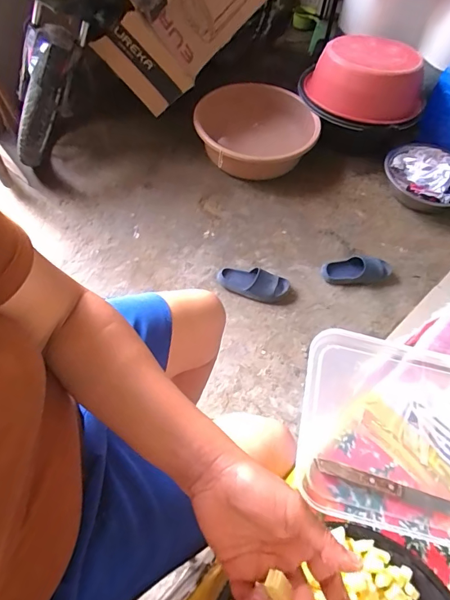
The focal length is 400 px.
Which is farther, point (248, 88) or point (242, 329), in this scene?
point (248, 88)

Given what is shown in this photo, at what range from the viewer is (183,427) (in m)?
0.359

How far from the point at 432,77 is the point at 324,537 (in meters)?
2.281

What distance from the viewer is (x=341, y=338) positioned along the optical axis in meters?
0.603

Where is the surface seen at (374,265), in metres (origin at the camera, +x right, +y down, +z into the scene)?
(0.593, -0.141, 1.596)

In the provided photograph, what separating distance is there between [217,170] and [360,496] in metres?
1.602

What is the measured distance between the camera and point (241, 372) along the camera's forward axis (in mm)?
1386

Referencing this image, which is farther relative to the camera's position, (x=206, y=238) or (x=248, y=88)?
(x=248, y=88)

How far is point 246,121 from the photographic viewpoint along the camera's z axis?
1756 millimetres

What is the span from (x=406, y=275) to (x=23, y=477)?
164.2 centimetres

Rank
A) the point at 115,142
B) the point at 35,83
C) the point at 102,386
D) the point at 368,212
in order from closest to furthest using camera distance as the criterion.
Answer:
the point at 102,386 → the point at 35,83 → the point at 368,212 → the point at 115,142

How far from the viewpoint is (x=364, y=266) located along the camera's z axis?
158.9cm

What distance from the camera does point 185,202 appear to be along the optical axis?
1728 millimetres

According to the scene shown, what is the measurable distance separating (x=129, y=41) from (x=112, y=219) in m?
0.708

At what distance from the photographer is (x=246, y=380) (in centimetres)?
137.2

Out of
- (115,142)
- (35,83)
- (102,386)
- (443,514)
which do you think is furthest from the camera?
(115,142)

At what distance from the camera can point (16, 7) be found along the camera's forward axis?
152.6cm

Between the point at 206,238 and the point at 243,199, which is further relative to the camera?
the point at 243,199

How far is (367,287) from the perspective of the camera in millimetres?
1585

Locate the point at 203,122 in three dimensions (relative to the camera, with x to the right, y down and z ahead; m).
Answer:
(-0.093, -0.783, 1.740)

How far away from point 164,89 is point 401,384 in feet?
5.130

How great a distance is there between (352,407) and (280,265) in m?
1.087

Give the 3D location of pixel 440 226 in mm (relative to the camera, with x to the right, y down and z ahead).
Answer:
(973, -335, 1808)
